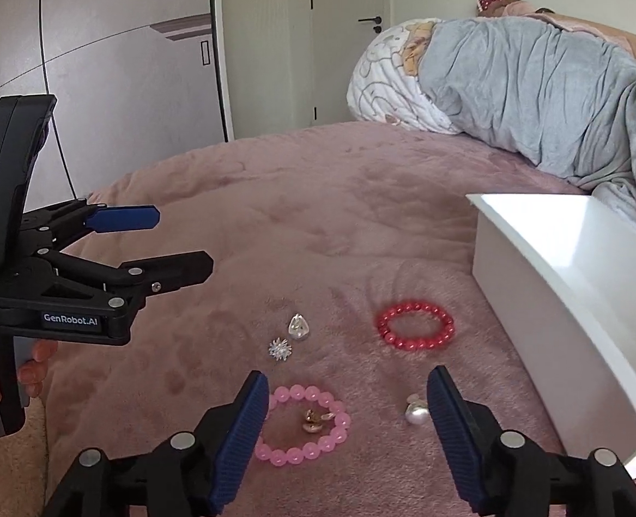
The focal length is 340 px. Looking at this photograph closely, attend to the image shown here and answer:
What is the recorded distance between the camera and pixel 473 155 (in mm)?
729

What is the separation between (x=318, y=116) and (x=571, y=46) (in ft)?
7.25

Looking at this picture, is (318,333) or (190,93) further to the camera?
(190,93)

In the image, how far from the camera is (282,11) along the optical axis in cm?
202.5

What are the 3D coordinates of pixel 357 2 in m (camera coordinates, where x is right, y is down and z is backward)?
(0.201, -1.667, -1.689)

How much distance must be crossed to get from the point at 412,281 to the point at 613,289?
0.24 m

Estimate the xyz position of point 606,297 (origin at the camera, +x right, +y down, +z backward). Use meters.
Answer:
(0.328, 0.037, -0.276)

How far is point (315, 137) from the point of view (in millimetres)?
763

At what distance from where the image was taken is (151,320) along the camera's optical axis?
325mm

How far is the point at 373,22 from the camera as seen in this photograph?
1.66 metres

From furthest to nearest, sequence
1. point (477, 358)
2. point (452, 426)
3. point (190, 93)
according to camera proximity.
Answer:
point (190, 93)
point (477, 358)
point (452, 426)

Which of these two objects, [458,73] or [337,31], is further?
[337,31]

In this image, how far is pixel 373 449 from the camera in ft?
0.64

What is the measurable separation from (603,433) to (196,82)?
6.375 feet

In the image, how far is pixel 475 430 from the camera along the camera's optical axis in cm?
7.1

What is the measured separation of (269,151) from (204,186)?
0.593 ft

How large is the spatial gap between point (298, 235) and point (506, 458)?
0.41 metres

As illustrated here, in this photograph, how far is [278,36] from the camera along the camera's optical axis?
2.12m

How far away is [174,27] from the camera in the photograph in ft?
4.29

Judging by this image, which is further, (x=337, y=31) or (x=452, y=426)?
(x=337, y=31)

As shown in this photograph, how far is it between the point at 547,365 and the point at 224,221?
44.1cm

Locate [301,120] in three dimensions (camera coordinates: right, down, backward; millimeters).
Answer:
(-156, -1142, -2613)

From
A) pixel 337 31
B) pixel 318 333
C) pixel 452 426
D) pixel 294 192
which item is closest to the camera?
pixel 452 426
